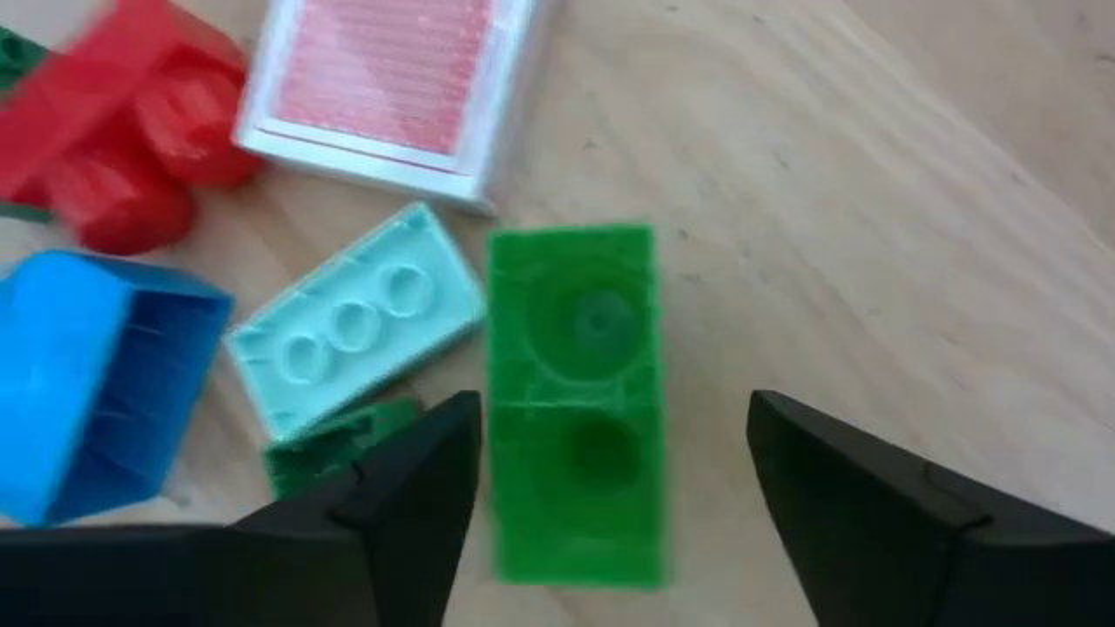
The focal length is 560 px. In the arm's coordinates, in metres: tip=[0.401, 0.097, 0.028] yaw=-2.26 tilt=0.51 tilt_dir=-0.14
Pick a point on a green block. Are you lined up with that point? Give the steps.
Green block: pixel (575, 366)
Where the gripper would land: (614, 412)
Offset right in the image ≈ -0.005 m
Offset up in the image ≈ 0.009 m
Image right, in the arm's axes = (cos(yaw), sin(yaw)) = (cos(-2.26), sin(-2.26)) = (-0.636, -0.772)
Image up, in the arm's axes = (-sin(yaw), cos(yaw)) = (0.772, -0.636)
Move = offset right × image right + offset up × image up = -0.005 × (-0.636, -0.772) + 0.009 × (0.772, -0.636) = (0.010, -0.002) m
Goal = tip + move = (0.401, 0.097) + (0.010, -0.002) = (0.411, 0.095) m
Length of the move = √(0.010² + (-0.002)²) = 0.010 m
Lined up (within 0.02 m)? 0.010 < 0.02, so yes
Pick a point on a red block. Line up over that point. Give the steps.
Red block: pixel (117, 115)
Where the gripper would land: (614, 412)
Offset right in the image ≈ -0.120 m
Offset up in the image ≈ 0.069 m
Image right, in the arm's axes = (cos(yaw), sin(yaw)) = (cos(-2.26), sin(-2.26)) = (-0.636, -0.772)
Image up, in the arm's axes = (-sin(yaw), cos(yaw)) = (0.772, -0.636)
Move = offset right × image right + offset up × image up = -0.120 × (-0.636, -0.772) + 0.069 × (0.772, -0.636) = (0.130, 0.049) m
Goal = tip + move = (0.401, 0.097) + (0.130, 0.049) = (0.531, 0.146) m
Length of the move = √(0.130² + 0.049²) = 0.139 m
Lined up to begin with (within 0.02 m)? 0.139 ≥ 0.02, so no
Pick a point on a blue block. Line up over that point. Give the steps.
Blue block: pixel (110, 323)
Where the gripper would land: (614, 412)
Offset right in the image ≈ -0.115 m
Offset up in the image ≈ 0.018 m
Image right, in the arm's axes = (cos(yaw), sin(yaw)) = (cos(-2.26), sin(-2.26)) = (-0.636, -0.772)
Image up, in the arm's axes = (-sin(yaw), cos(yaw)) = (0.772, -0.636)
Move = offset right × image right + offset up × image up = -0.115 × (-0.636, -0.772) + 0.018 × (0.772, -0.636) = (0.087, 0.077) m
Goal = tip + move = (0.401, 0.097) + (0.087, 0.077) = (0.488, 0.174) m
Length of the move = √(0.087² + 0.077²) = 0.116 m
Lined up to begin with (within 0.02 m)? 0.116 ≥ 0.02, so no
